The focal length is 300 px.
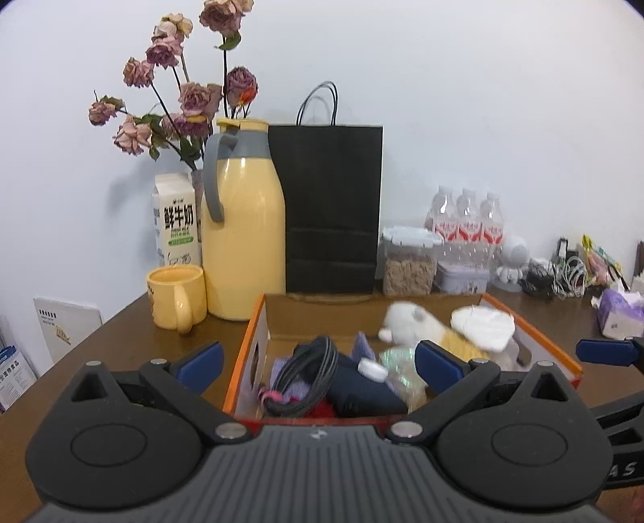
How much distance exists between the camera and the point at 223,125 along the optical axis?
1.286ft

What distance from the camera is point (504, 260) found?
2.092 ft

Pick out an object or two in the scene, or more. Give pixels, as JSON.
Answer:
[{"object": "coiled black cable", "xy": [310, 371]}, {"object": "orange-rimmed cardboard box", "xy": [257, 334]}]

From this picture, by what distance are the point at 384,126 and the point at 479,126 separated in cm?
24.0

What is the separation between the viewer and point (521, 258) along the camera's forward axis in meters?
0.610

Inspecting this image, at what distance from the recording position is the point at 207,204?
1.285ft

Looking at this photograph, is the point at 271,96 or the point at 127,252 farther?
the point at 127,252

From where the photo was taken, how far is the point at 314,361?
269mm

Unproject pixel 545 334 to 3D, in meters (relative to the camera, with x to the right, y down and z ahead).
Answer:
(0.400, 0.117, 0.415)

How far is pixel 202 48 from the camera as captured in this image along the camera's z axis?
553 mm

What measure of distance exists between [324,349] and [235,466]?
8.52 inches

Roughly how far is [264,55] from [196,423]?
73.9 centimetres

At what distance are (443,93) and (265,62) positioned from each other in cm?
42.0

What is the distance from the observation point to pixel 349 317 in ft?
1.329

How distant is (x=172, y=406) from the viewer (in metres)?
0.067

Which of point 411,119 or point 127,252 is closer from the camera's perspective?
point 411,119

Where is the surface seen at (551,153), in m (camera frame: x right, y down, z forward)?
(0.623, -0.312, 0.590)
